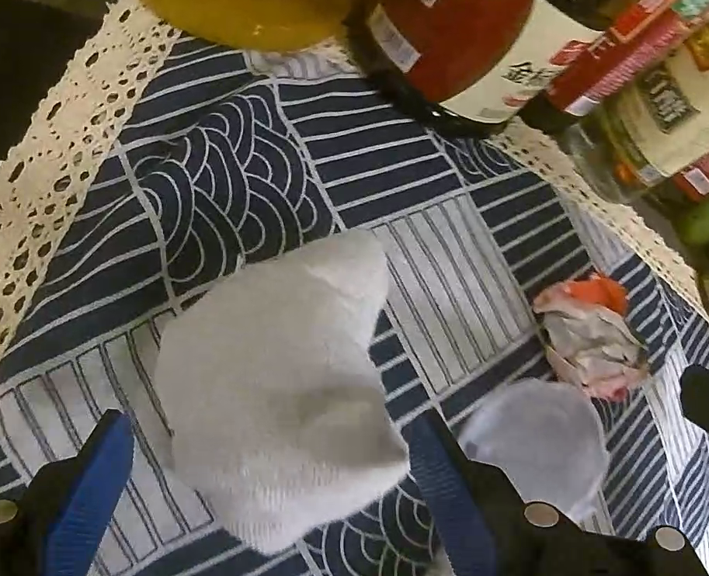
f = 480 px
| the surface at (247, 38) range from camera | 0.193 m |
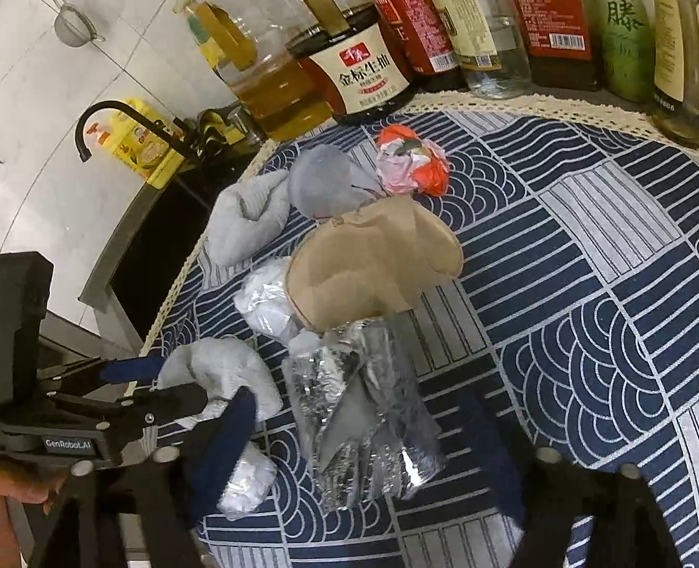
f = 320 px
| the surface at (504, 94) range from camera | 0.221 m |
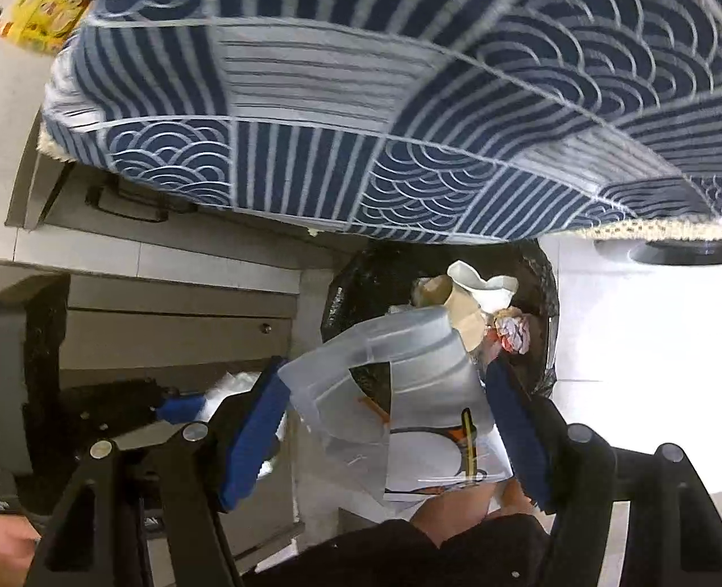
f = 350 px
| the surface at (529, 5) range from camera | 0.057 m |
